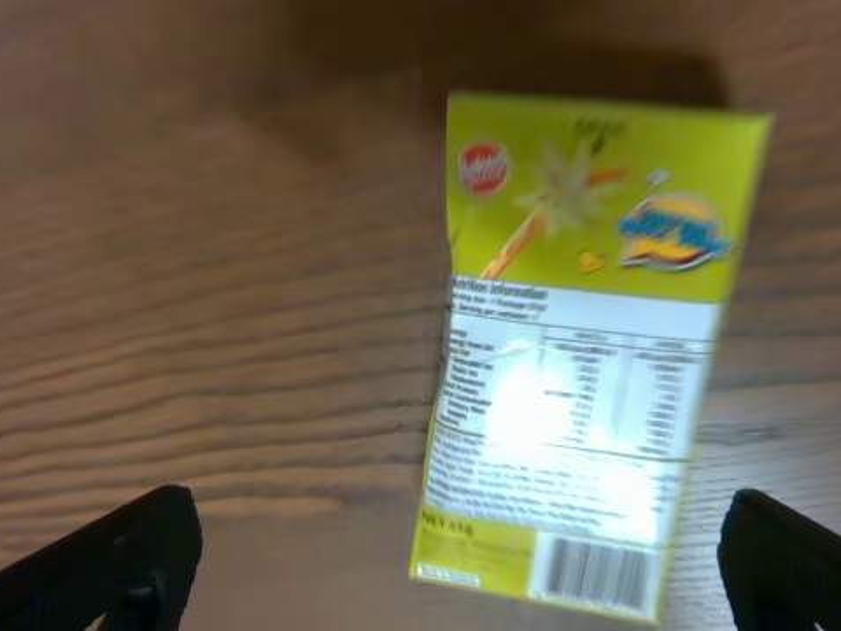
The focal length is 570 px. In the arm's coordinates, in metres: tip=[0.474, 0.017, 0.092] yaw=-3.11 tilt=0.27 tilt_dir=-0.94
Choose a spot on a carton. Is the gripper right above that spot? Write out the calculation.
Carton: pixel (580, 351)
Where the gripper would land: (486, 384)
Error right in the picture ≈ 0.024 m
Error up in the picture ≈ 0.011 m
Picture right, in the arm's axes = (cos(yaw), sin(yaw)) = (cos(-3.11), sin(-3.11)) = (-1.000, -0.032)
Picture up, in the arm's axes = (-sin(yaw), cos(yaw)) = (0.032, -1.000)
Move = error right × picture right + error up × picture up = 0.024 × (-1.000, -0.032) + 0.011 × (0.032, -1.000) = (-0.024, -0.012) m
Goal = tip + move = (0.474, 0.017) + (-0.024, -0.012) = (0.450, 0.005) m
Length of the move = √((-0.024)² + (-0.012)²) = 0.027 m
Lined up (within 0.02 m)? 0.027 ≥ 0.02, so no
